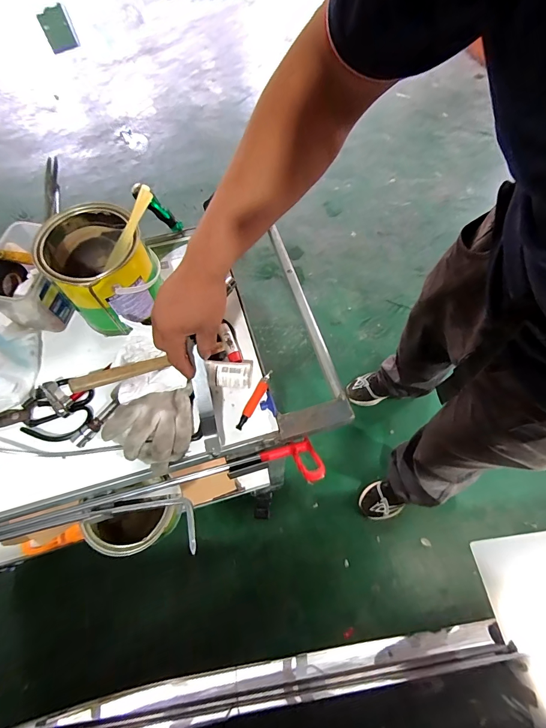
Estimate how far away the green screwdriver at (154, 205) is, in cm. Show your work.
Opposite edges: (133, 186), (182, 230)
True size parallel to the image plane ≈ 13.5 cm
Size in pixels = √((182 - 133)² + (230 - 186)²) = 66 px
Focal length ≈ 350 px
Depth = focal length · true size / size in pixels = 350 · 13.5 / 66 = 71.6 cm
